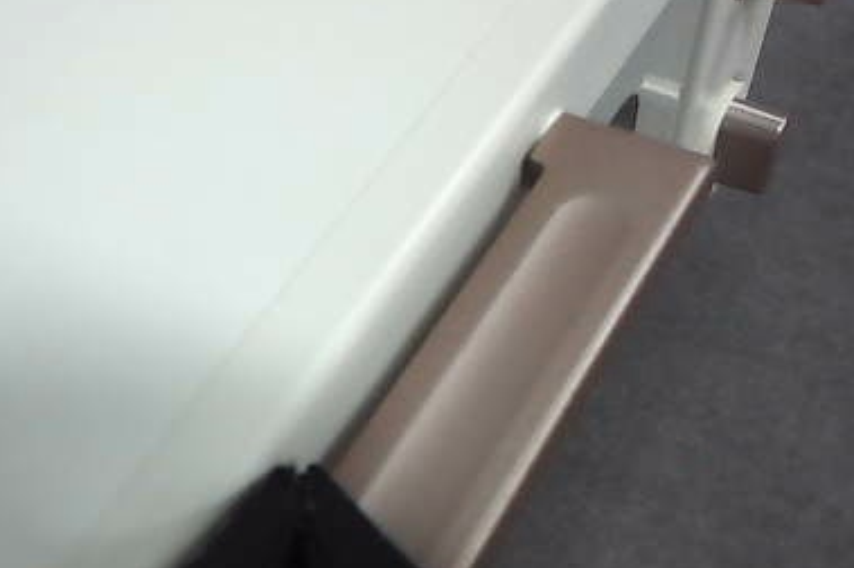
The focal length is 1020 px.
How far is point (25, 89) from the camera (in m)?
0.176
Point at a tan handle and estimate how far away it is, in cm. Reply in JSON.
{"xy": [447, 449], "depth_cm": 14.3}
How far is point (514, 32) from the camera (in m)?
0.168
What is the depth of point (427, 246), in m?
0.151
